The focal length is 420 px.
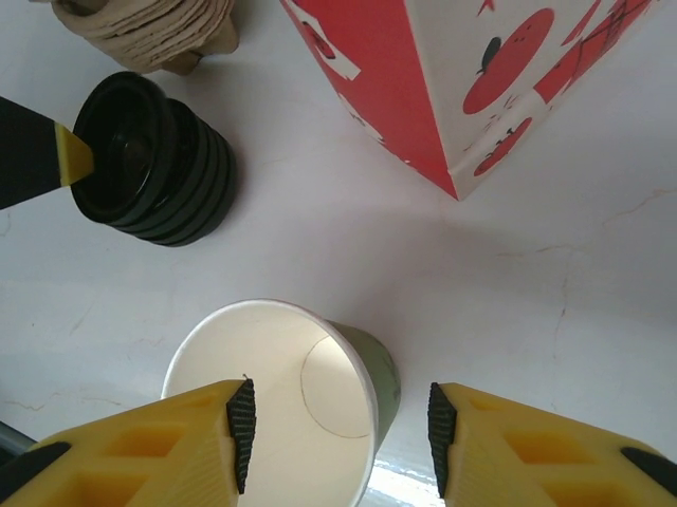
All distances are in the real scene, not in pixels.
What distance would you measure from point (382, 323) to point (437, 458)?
158 mm

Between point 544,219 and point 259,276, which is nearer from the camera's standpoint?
point 544,219

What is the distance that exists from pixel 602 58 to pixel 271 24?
0.222 m

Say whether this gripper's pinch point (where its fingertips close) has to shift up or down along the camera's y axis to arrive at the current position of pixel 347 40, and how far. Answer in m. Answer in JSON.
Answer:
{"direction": "up", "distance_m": 0.098}

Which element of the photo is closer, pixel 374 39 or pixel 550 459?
pixel 550 459

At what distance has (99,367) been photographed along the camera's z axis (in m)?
0.317

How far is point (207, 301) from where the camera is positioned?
292mm

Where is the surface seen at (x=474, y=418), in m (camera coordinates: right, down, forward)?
(0.024, 0.029, 0.073)

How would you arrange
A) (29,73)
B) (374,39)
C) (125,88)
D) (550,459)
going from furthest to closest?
(29,73), (125,88), (374,39), (550,459)

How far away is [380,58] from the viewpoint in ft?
0.396

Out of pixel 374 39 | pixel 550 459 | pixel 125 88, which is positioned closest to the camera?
pixel 550 459

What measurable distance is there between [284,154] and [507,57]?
0.591 ft

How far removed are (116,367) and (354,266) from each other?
201mm

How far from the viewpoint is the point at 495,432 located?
6.9 cm

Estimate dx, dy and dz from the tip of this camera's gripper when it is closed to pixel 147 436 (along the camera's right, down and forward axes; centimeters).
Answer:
(-3.4, -0.2, -2.2)

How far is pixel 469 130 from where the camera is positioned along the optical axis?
165mm

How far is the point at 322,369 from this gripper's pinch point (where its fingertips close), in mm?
166

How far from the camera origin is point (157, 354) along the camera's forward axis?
0.300m

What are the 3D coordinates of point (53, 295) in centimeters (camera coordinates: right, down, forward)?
(-23.8, 3.5, 34.7)

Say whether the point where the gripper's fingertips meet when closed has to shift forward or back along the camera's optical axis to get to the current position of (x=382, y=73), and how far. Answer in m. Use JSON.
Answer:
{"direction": "forward", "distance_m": 0.036}

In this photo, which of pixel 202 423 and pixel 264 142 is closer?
pixel 202 423

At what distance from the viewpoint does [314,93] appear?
0.288m

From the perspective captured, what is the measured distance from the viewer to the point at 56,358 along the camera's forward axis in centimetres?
33.5

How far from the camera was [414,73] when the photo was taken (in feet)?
0.375

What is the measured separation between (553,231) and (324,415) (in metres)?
0.168

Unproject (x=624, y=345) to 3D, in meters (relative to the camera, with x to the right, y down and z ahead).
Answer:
(0.143, 0.046, 0.204)

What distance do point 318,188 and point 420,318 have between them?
4.20 inches
